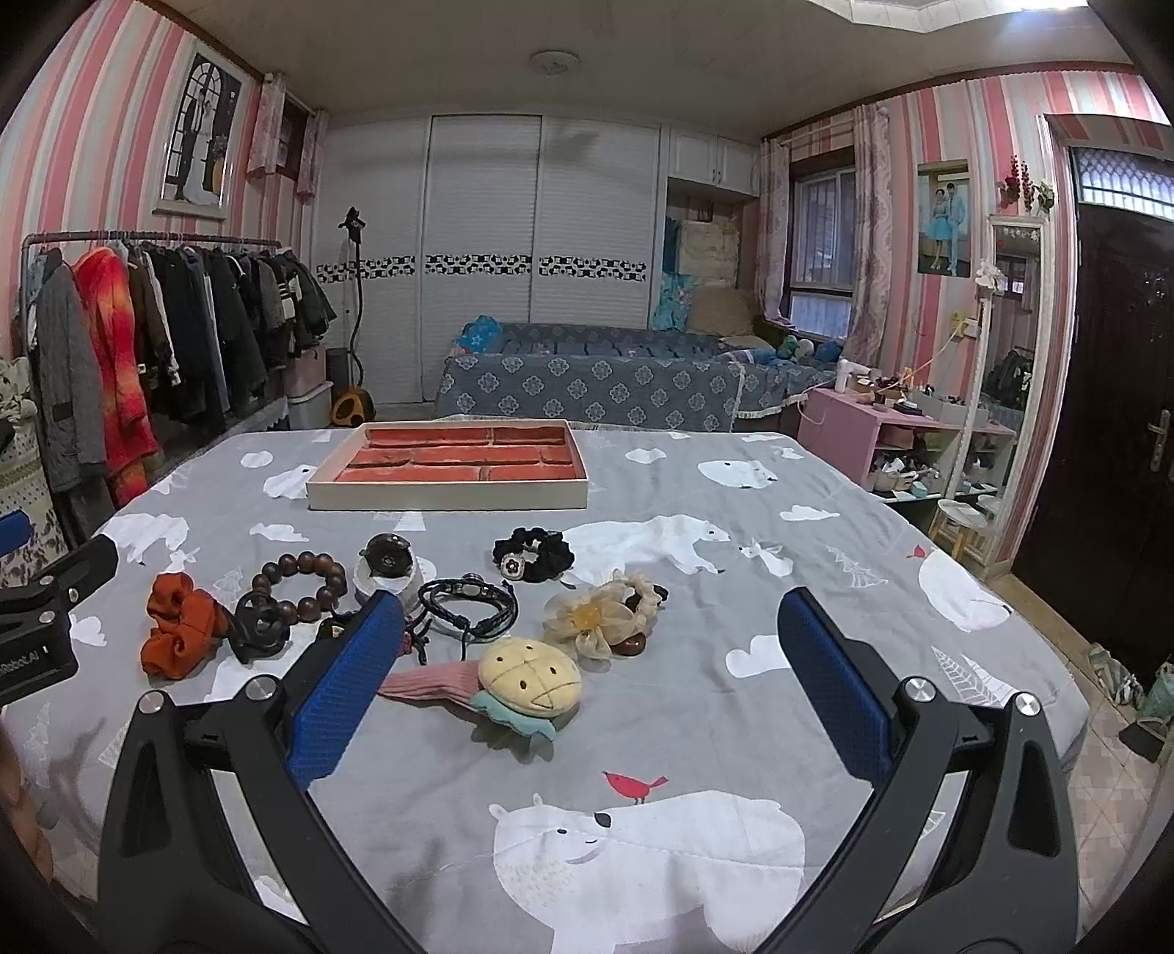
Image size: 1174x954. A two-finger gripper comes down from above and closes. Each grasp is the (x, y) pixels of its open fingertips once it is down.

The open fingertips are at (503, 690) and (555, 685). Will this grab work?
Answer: No

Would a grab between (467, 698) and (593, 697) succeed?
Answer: Yes

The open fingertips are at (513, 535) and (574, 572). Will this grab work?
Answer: Yes

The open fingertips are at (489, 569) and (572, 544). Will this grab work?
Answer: Yes

